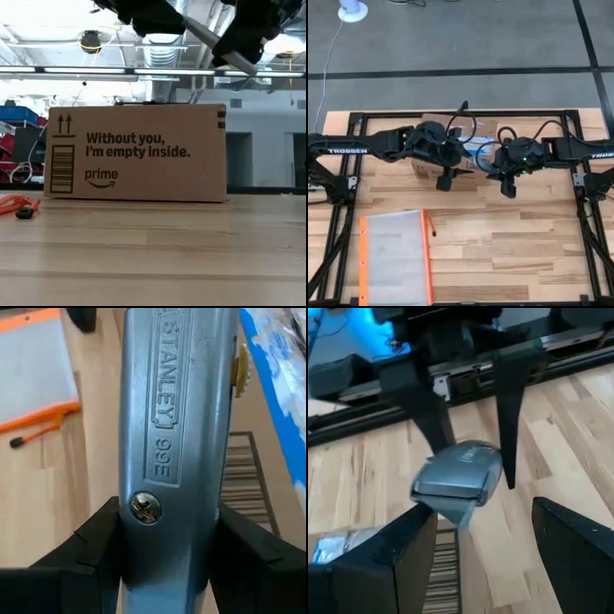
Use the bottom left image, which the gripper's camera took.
depth of the barcode at (246, 482) ... 17.9 centimeters
the grey Stanley utility knife at (176, 418) distance from lens ... 7.2 centimeters
the spot at (86, 407) to the spot at (305, 396) depth separation ... 18.7 centimeters
